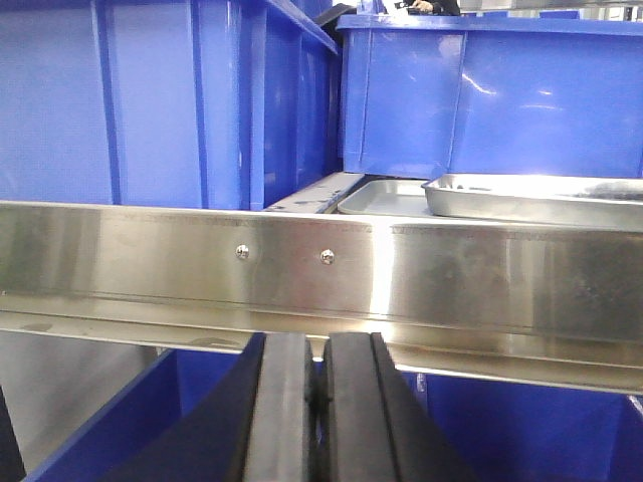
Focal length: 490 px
3D dist pixel (x=92, y=330) to pixel (x=475, y=323) ... 25.3 cm.
nearer to lens (pixel (x=533, y=366) / pixel (x=92, y=330)) ... Pixel (x=533, y=366).
camera-nearest of pixel (x=491, y=327) and pixel (x=73, y=15) ... Pixel (x=491, y=327).
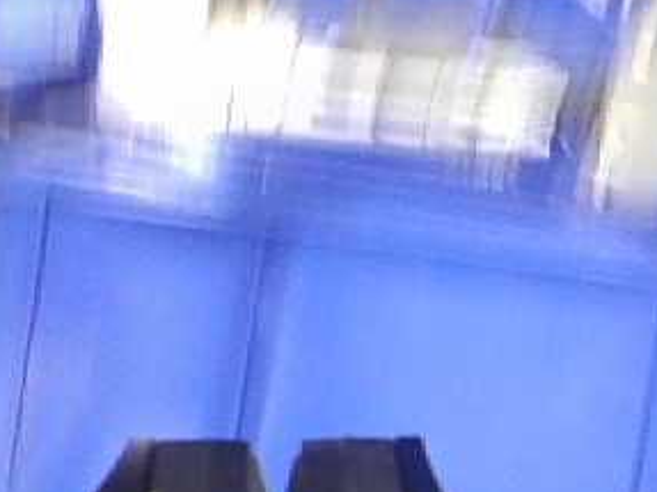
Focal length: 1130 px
3D dist pixel (x=493, y=467) to pixel (x=62, y=454) ... 21.4 cm.
nearer to lens (pixel (x=140, y=481) / pixel (x=614, y=289)) ... Pixel (x=140, y=481).
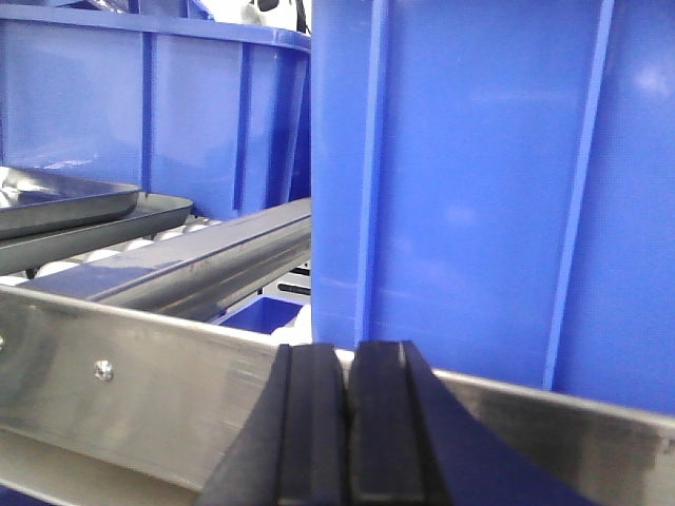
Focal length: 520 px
3D dist pixel (x=50, y=269) to pixel (x=514, y=128) ... 32.8 cm.
nearer to lens (pixel (x=50, y=269) / pixel (x=442, y=420)) ... Pixel (x=442, y=420).
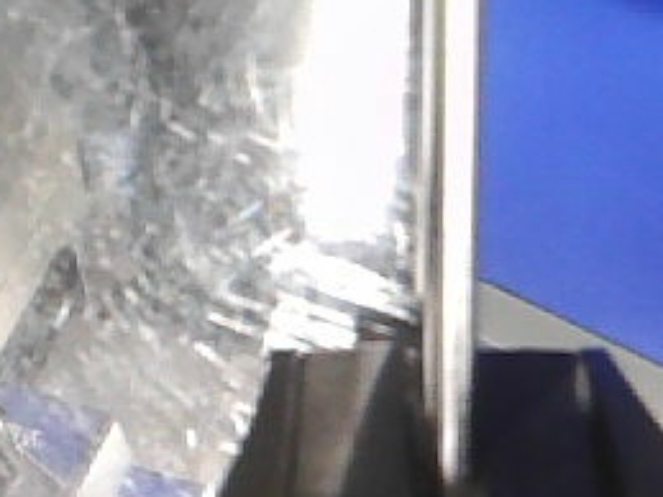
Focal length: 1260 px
3D dist pixel (x=119, y=178) to pixel (x=464, y=426) ... 7.0 cm.
nearer to lens (pixel (x=582, y=78) / pixel (x=464, y=493)) ... Pixel (x=464, y=493).
